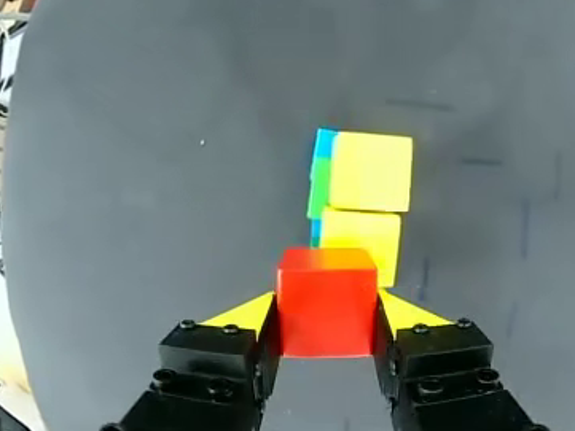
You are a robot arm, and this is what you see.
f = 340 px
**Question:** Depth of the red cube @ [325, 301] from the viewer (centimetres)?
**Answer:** 9.6 centimeters

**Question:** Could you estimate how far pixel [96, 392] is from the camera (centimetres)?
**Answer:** 25.3 centimeters

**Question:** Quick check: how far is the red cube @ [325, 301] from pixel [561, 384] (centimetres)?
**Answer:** 31.7 centimeters

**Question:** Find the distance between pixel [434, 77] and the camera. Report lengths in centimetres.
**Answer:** 20.2 centimeters

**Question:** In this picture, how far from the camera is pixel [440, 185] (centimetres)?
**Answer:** 21.0 centimeters

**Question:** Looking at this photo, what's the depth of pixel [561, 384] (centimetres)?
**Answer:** 21.9 centimeters

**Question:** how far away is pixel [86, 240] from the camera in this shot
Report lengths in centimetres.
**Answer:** 23.6 centimeters

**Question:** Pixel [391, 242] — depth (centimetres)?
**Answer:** 13.0 centimeters

